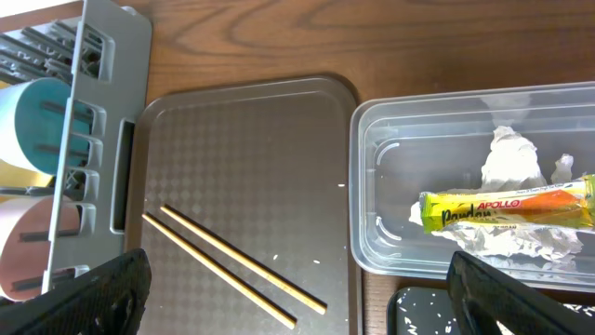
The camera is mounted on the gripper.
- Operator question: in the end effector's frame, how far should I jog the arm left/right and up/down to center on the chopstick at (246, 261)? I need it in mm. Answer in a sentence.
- It's 57 mm to the left and 176 mm down in the gripper's frame.
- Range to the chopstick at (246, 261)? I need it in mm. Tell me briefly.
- Roughly 351 mm from the viewpoint.
